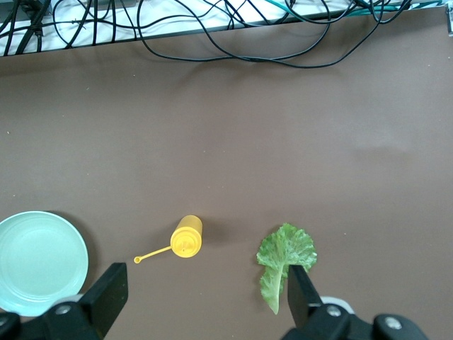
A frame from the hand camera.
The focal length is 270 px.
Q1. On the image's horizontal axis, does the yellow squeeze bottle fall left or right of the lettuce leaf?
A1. left

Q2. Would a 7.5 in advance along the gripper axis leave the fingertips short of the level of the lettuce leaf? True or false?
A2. True

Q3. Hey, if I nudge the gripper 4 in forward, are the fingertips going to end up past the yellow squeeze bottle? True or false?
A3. False

